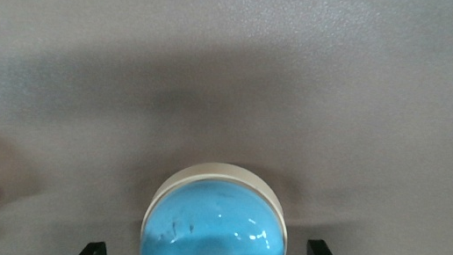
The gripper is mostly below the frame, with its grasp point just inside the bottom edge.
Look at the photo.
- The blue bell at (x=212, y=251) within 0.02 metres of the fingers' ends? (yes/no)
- No.
